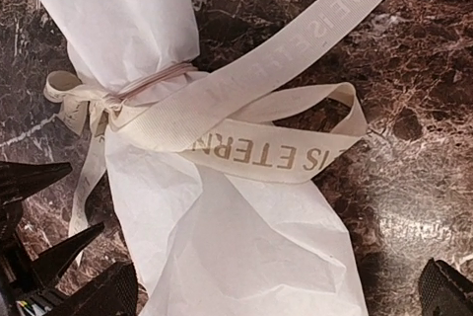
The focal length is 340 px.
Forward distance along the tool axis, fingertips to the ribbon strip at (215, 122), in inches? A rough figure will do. 3 inches
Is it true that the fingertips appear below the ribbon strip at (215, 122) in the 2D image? yes
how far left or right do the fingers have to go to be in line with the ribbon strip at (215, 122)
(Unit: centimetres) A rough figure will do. 3 centimetres left
